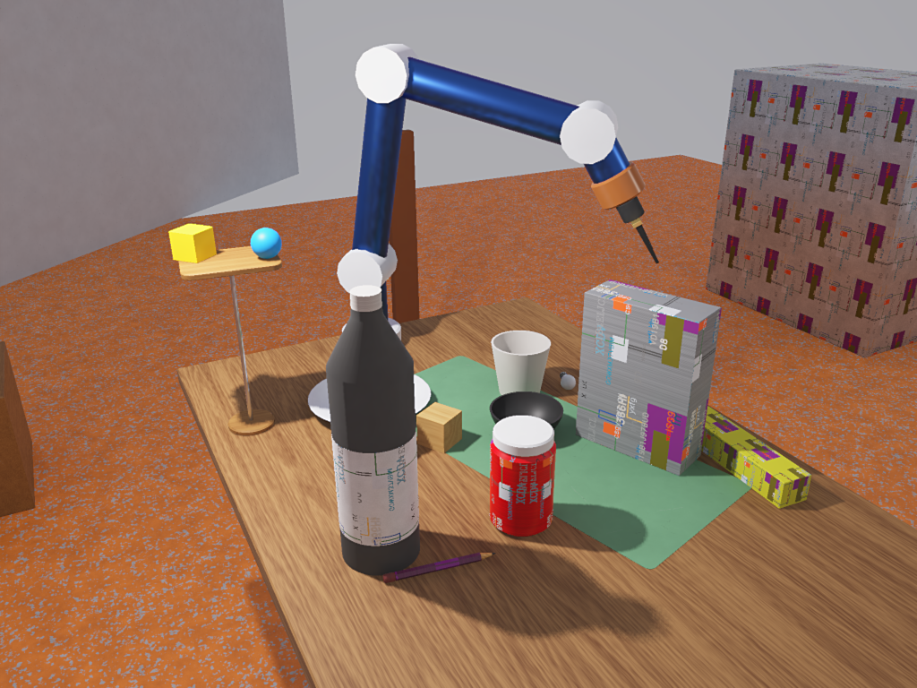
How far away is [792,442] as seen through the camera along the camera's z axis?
2595mm

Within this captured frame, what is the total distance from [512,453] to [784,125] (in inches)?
116.33

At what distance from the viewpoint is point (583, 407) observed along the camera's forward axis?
107.5 cm

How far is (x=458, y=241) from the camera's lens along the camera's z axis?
15.284ft

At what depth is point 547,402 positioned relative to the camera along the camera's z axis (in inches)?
44.42

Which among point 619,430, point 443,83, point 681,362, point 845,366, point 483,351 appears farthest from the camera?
point 845,366

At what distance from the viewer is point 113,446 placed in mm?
2602

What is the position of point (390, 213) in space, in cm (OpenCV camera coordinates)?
(-11.0, -21.2, 127.4)

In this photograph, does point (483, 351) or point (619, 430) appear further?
point (483, 351)

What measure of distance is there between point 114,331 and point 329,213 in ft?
6.787

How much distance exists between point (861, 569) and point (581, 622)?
12.67 inches

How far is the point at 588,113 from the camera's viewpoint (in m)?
1.099

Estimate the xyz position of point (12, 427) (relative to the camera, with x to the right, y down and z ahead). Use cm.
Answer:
(-124.4, 23.3, 217.8)

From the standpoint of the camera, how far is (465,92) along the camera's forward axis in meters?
1.142

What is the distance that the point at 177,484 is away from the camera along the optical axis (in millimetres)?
2402

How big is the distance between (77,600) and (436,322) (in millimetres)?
1229

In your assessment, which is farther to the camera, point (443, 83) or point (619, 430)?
point (443, 83)
